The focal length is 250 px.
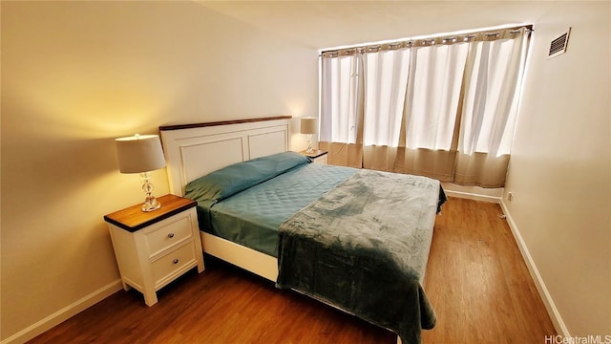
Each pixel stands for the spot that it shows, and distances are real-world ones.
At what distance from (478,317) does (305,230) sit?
1301mm

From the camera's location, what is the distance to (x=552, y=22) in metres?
2.28

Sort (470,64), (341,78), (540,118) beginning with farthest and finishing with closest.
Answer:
(341,78) → (470,64) → (540,118)

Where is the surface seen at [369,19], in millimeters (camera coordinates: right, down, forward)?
(702, -1658, 2693)

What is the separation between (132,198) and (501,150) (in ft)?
13.8

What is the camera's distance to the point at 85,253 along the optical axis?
69.0 inches

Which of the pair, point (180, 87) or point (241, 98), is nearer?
point (180, 87)

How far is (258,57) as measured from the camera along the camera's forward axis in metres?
3.00

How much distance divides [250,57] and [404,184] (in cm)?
223

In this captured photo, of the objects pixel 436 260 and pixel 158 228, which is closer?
pixel 158 228

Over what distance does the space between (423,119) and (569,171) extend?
220cm

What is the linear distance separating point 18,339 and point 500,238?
3.96 metres

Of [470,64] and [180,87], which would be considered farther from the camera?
[470,64]

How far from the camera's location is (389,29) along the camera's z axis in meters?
3.05

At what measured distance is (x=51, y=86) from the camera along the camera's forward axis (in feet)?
4.94

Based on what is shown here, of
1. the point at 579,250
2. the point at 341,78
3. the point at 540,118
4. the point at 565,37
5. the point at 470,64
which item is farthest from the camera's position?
the point at 341,78

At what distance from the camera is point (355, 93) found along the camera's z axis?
4.13 m

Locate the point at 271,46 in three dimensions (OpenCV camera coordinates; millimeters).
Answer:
(-434, -1607, 3168)

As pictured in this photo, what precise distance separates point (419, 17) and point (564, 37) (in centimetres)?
123

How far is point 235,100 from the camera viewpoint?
2779 mm

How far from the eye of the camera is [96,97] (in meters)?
1.70

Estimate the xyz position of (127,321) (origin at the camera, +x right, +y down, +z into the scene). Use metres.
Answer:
(-1.20, 1.01, 1.67)

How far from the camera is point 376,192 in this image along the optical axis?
7.54ft
